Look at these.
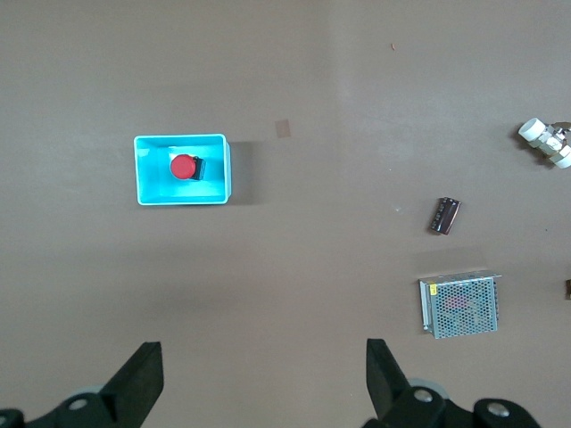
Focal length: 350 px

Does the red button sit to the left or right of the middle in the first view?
Left
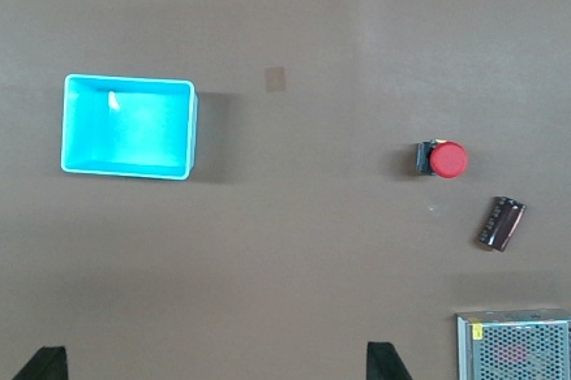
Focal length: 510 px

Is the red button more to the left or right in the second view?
Right
